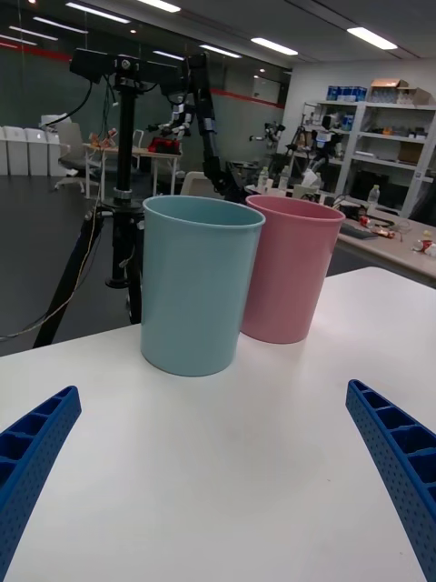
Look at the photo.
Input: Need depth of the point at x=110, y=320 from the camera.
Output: 2.289 meters.
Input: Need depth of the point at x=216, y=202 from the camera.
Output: 0.547 meters.
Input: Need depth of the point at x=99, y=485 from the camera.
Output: 0.339 meters.
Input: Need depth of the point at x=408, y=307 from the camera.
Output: 0.840 meters.
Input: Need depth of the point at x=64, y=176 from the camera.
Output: 5.948 meters.
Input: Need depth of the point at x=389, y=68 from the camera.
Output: 6.380 meters.
